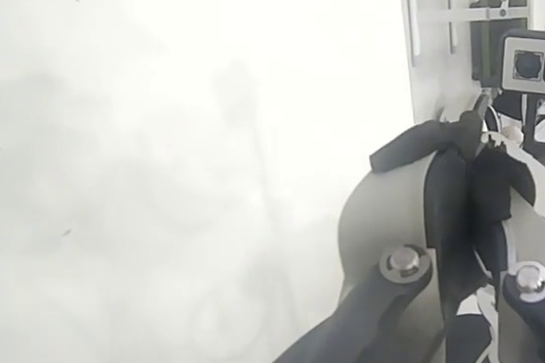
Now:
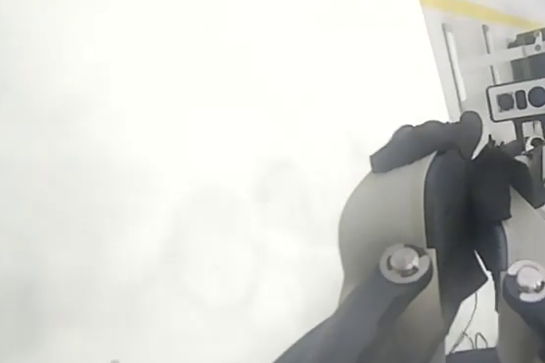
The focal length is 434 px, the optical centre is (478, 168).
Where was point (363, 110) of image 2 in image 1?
[316, 44]
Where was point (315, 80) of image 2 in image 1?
out of view
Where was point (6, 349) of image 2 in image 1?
out of view
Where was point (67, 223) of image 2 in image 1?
out of view
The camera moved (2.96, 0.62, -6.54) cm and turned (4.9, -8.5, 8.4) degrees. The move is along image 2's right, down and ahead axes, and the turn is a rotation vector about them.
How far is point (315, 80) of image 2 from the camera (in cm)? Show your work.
Same point in image 1: out of view, so can't triangulate
Estimated depth ≈ 41.7 cm
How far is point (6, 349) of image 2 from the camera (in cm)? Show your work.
Same point in image 1: out of view, so can't triangulate
Estimated depth ≈ 19.9 cm
